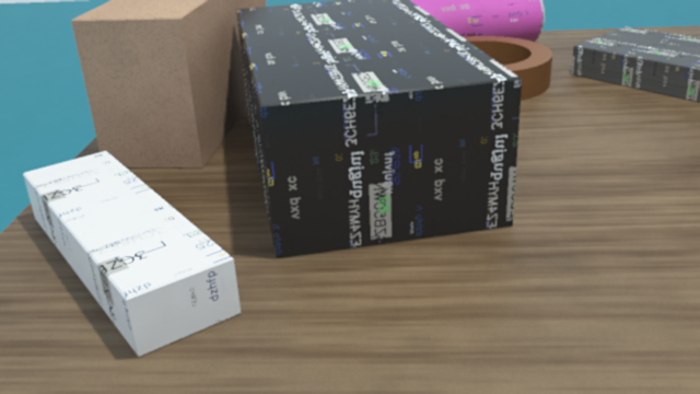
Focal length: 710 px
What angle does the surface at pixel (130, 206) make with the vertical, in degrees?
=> 90°
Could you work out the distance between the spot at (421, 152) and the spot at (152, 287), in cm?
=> 13.6cm
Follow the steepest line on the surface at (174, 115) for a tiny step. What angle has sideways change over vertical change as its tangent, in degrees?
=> 0°
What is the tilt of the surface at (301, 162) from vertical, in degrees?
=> 0°
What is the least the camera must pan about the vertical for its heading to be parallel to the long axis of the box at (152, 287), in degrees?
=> 35°
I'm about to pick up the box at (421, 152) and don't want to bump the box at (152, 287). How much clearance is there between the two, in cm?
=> 3.5cm
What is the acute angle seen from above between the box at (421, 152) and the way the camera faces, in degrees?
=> 10°
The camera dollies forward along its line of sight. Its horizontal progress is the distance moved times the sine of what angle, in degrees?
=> 64°
